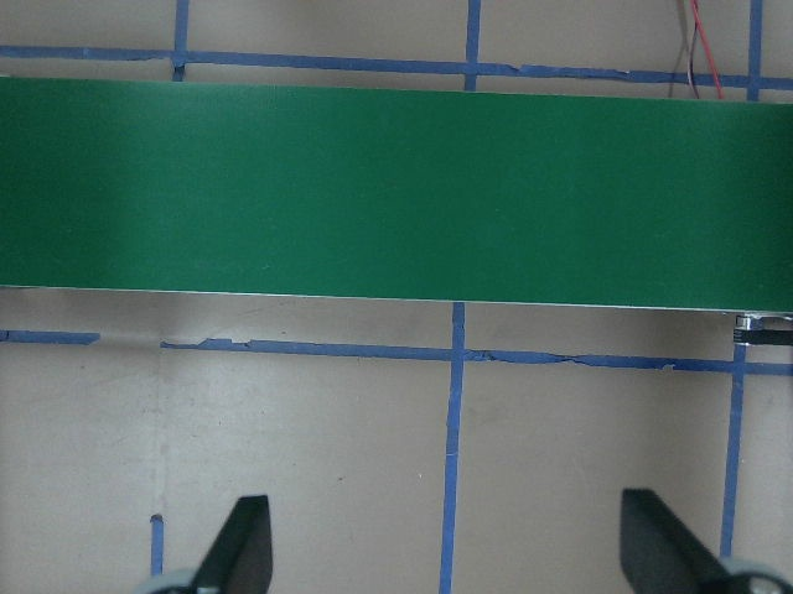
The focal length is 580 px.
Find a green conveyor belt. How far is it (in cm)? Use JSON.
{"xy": [161, 186], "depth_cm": 41.4}
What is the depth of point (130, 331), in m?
0.48
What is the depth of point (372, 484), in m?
0.49
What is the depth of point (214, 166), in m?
0.41
